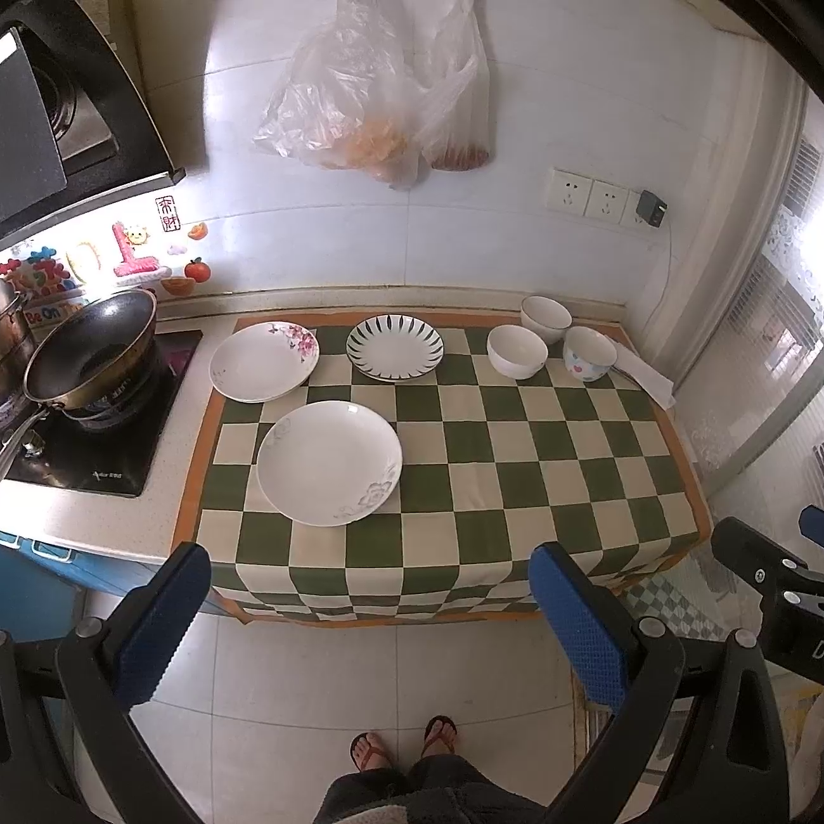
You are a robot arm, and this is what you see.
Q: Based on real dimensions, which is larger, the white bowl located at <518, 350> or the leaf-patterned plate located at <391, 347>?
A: leaf-patterned plate
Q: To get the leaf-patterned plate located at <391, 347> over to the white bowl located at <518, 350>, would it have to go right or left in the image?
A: right
